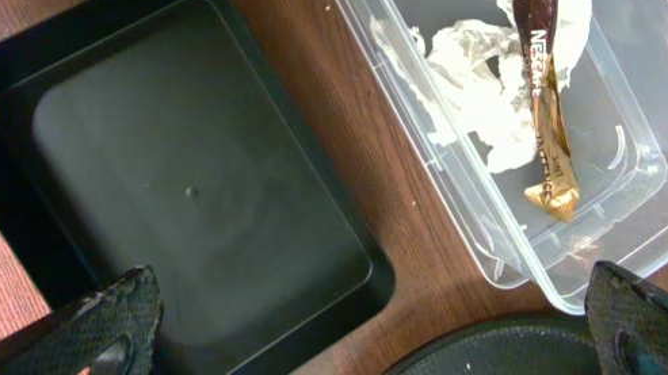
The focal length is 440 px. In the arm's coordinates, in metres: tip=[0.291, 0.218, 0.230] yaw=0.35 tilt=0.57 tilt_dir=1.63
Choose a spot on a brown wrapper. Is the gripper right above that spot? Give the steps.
Brown wrapper: at (556, 194)
Going straight down, the gripper lands at: (319, 204)
Gap right in the image ≈ 0.179 m
Gap up in the image ≈ 0.007 m
Image right, in the arm's axes = (cos(yaw), sin(yaw)) = (cos(0.35), sin(0.35)) = (0.939, 0.343)
Image up, in the arm's axes = (-sin(yaw), cos(yaw)) = (-0.343, 0.939)
Move = gap right × image right + gap up × image up = 0.179 × (0.939, 0.343) + 0.007 × (-0.343, 0.939) = (0.166, 0.068) m
New position = tip + move = (0.291, 0.218) + (0.166, 0.068) = (0.457, 0.286) m
Distance to move = √(0.166² + 0.068²) = 0.179 m
Lined up (within 0.02 m)? 0.179 ≥ 0.02, so no
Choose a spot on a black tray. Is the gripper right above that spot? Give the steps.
Black tray: at (130, 144)
Going straight down, the gripper lands at: (319, 204)
Gap right in the image ≈ -0.134 m
Gap up in the image ≈ 0.042 m
Image right, in the arm's axes = (cos(yaw), sin(yaw)) = (cos(0.35), sin(0.35)) = (0.939, 0.343)
Image up, in the arm's axes = (-sin(yaw), cos(yaw)) = (-0.343, 0.939)
Move = gap right × image right + gap up × image up = -0.134 × (0.939, 0.343) + 0.042 × (-0.343, 0.939) = (-0.140, -0.007) m
New position = tip + move = (0.291, 0.218) + (-0.140, -0.007) = (0.151, 0.211) m
Distance to move = √((-0.140)² + (-0.007)²) = 0.140 m
Lined up (within 0.02 m)? 0.140 ≥ 0.02, so no
